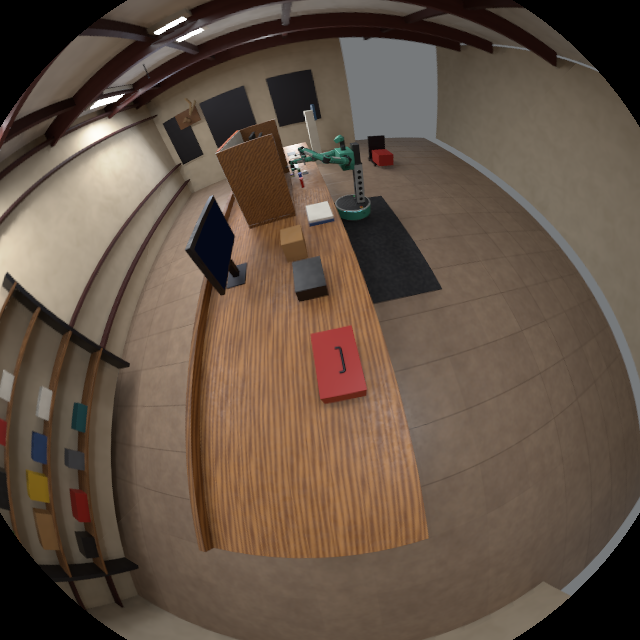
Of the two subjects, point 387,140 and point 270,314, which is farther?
point 387,140

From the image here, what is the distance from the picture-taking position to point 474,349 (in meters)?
2.081

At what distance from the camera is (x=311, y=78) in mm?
3623

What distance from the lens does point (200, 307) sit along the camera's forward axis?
1637mm

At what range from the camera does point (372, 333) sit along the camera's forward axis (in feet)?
4.561

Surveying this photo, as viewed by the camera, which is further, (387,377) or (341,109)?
(341,109)

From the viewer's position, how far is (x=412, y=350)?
2.230 metres

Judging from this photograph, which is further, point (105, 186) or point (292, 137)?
point (292, 137)

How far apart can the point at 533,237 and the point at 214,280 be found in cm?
520.9

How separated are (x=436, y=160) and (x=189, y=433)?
24.616 feet

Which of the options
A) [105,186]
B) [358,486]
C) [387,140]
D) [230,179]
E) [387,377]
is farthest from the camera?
[387,140]

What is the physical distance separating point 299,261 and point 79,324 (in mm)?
3684

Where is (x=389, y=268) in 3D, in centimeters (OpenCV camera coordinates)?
(91.4, -67.7, 281.4)

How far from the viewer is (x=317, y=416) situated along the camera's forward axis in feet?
3.895

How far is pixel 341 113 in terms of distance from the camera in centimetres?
473.4

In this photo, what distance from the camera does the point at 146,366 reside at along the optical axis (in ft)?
8.917

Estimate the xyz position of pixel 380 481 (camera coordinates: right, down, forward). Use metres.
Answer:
(0.318, 0.848, 0.941)

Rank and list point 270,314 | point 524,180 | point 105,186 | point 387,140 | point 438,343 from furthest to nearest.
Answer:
point 387,140, point 524,180, point 105,186, point 438,343, point 270,314

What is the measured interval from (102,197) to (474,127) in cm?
965.8

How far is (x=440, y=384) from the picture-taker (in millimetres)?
1988

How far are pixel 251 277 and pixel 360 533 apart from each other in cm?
198.5

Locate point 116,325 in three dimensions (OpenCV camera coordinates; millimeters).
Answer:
(-3714, 100, 2924)

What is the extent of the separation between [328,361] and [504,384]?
6.941 feet
